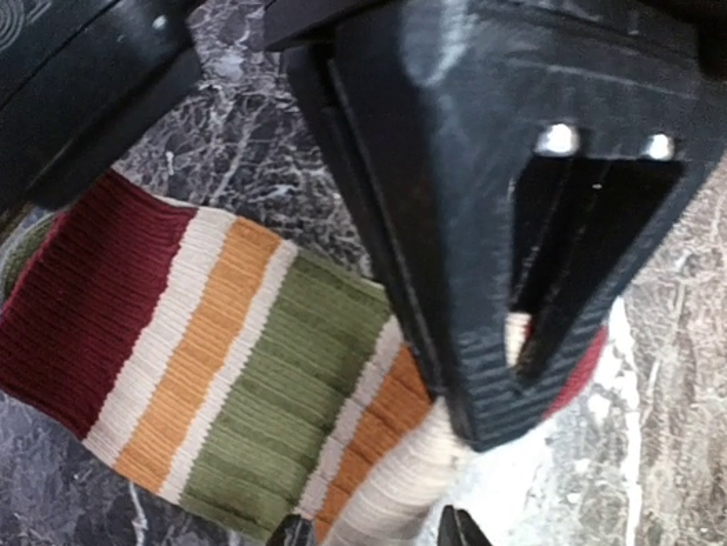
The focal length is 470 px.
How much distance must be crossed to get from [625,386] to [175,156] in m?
0.17

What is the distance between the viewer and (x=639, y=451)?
0.14m

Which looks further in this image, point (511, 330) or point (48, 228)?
point (48, 228)

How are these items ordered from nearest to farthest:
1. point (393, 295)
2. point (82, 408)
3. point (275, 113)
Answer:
point (393, 295)
point (82, 408)
point (275, 113)

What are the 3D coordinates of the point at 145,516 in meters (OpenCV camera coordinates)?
(-0.070, 0.078, 0.127)

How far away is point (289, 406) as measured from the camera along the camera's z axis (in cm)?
12.8

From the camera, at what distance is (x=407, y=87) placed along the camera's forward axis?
40 millimetres

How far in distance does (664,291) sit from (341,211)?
118 mm

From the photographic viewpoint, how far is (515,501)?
0.443 ft

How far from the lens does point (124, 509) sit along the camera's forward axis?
0.13 m

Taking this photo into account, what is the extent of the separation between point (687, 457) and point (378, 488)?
0.13 meters

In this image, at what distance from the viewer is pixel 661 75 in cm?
4.8

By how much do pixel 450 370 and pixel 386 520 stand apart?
0.04 meters

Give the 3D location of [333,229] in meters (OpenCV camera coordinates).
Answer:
(-0.009, -0.013, 0.143)

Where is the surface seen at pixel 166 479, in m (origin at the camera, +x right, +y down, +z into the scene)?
(-0.059, 0.061, 0.124)

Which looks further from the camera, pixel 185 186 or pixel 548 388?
pixel 185 186

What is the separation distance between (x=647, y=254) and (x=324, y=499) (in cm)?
10.4

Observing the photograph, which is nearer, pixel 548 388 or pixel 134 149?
pixel 548 388

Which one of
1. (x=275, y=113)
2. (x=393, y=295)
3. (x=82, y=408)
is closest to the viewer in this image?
(x=393, y=295)

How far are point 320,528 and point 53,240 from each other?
0.12m

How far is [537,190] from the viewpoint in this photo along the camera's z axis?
0.273 ft

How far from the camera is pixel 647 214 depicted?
6.7 centimetres

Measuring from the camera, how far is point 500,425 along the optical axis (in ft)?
0.27
